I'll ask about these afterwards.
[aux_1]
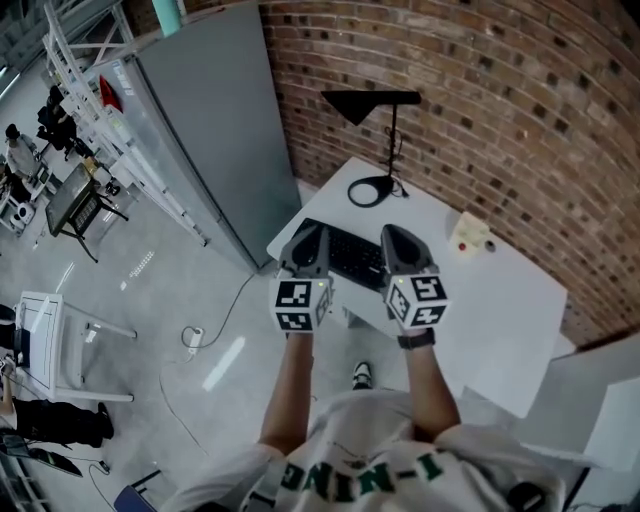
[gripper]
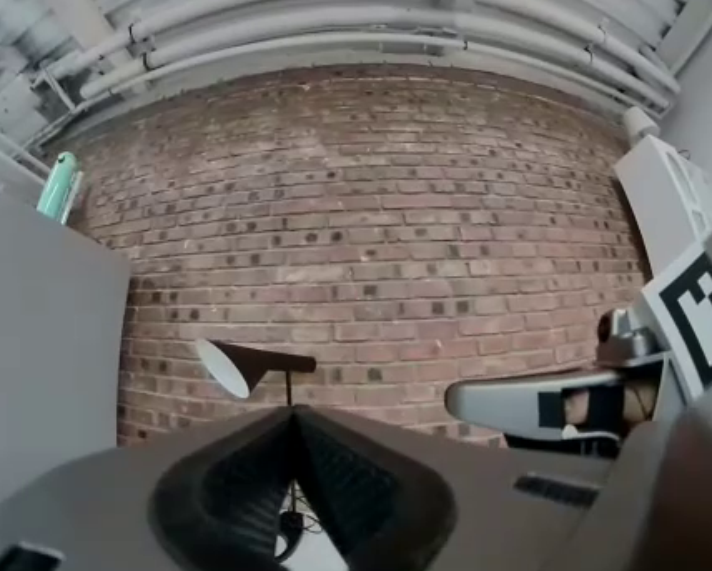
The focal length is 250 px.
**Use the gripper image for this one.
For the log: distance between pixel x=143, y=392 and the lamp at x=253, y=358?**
50.6 cm.

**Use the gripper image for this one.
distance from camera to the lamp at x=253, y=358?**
46.7 cm.

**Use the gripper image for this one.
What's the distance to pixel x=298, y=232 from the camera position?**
76.9 cm.

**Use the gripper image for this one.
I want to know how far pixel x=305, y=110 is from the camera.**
91.7 cm.

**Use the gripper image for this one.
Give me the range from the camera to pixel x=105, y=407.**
44.9 cm.

